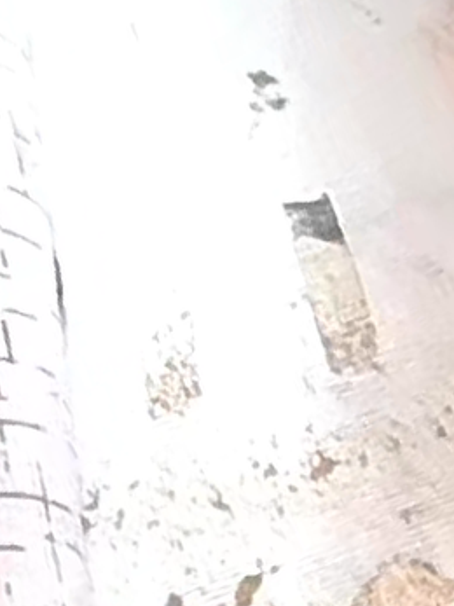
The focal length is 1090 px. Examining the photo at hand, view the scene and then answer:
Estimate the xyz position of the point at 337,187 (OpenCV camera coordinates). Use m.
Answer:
(0.091, -0.094, 0.896)

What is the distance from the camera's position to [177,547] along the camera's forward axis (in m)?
0.67

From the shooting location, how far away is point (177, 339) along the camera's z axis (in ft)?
2.60

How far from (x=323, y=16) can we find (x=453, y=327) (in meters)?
0.44

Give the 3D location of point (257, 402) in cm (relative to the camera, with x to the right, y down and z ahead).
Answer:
(2.1, 6.8, 74.6)

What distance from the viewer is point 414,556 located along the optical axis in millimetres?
649

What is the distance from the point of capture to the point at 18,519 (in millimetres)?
582

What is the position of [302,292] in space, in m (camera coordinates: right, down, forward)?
(0.057, -0.008, 0.819)

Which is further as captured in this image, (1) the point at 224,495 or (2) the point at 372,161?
(2) the point at 372,161

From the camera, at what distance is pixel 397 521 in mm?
667

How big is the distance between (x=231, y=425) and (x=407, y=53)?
461mm

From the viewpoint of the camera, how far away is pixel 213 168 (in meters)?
0.93

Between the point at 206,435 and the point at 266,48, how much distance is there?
0.47m

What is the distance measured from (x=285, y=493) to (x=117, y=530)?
0.11 meters

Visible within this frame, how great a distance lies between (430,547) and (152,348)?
9.82 inches

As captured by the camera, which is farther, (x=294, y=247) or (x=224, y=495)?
(x=294, y=247)

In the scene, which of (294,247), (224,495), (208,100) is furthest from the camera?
(208,100)

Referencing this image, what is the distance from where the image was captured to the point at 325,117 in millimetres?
969

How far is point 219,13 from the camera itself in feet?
3.64

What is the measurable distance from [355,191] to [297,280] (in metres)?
0.11

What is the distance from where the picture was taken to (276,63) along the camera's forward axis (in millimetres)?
1041

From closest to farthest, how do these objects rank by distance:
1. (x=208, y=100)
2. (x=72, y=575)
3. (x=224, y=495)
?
1. (x=72, y=575)
2. (x=224, y=495)
3. (x=208, y=100)
